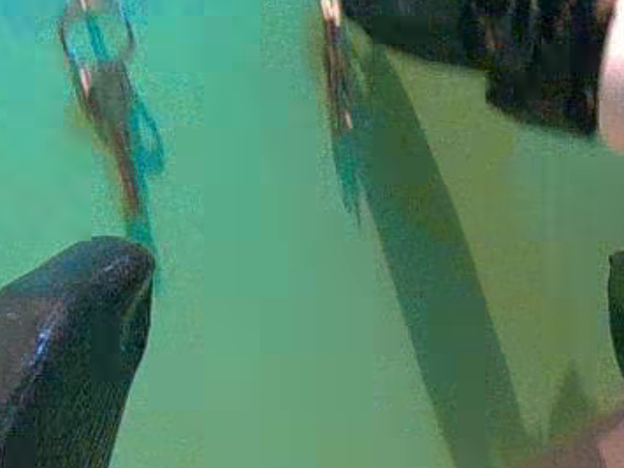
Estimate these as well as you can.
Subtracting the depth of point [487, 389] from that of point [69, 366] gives -30.8 cm.
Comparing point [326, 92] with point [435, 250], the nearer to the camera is point [326, 92].
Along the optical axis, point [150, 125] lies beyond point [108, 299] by 16.3 cm.
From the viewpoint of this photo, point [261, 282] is 28.6 cm away.
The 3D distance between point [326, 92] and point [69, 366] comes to 22.0 cm.
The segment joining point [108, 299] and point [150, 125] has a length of 17.2 cm.
